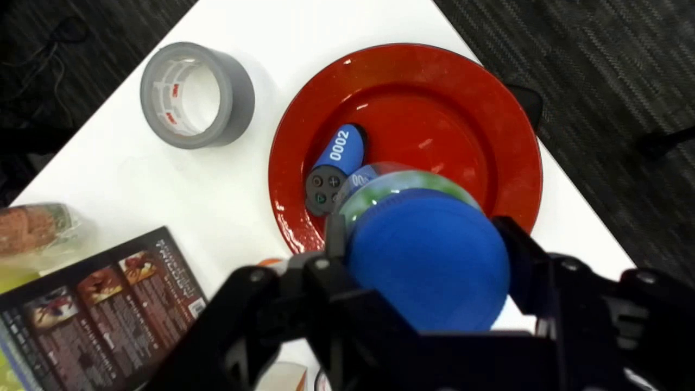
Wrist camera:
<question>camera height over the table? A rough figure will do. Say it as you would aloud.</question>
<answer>Three hundred ninety-eight millimetres</answer>
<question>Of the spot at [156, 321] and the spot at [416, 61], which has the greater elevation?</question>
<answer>The spot at [156, 321]</answer>
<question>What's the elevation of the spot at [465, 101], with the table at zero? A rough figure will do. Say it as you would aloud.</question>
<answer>Fifteen millimetres</answer>
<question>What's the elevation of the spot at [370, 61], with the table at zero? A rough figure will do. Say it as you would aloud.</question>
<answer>Nineteen millimetres</answer>
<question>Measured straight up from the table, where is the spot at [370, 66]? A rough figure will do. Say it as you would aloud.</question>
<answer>Eighteen millimetres</answer>
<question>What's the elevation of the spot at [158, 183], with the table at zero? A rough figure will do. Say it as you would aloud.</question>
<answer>Zero millimetres</answer>
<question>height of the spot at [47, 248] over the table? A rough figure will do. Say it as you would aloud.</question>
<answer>Forty-five millimetres</answer>
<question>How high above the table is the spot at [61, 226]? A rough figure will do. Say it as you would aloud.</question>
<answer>Thirty millimetres</answer>
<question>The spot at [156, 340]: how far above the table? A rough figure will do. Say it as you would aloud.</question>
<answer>Seventy-eight millimetres</answer>
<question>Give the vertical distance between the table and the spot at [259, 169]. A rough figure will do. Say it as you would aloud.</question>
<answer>Zero millimetres</answer>
